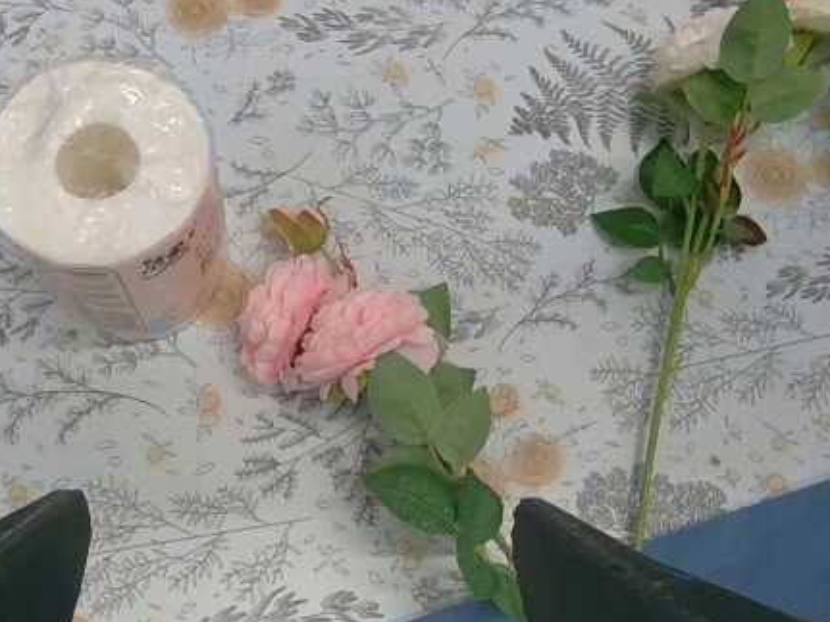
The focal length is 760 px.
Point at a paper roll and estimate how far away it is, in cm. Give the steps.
Location: (103, 191)
Edges: (79, 62), (128, 337)
Apparent span = √((128 − 79)² + (337 − 62)²) = 279 px
Physical span ≈ 14.0 cm
Depth = focal length × physical span / apparent span = 760 × 14.0 / 279 = 38.1 cm
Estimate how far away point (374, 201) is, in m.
0.466
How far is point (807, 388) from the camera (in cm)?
44.6
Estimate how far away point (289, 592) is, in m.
0.411
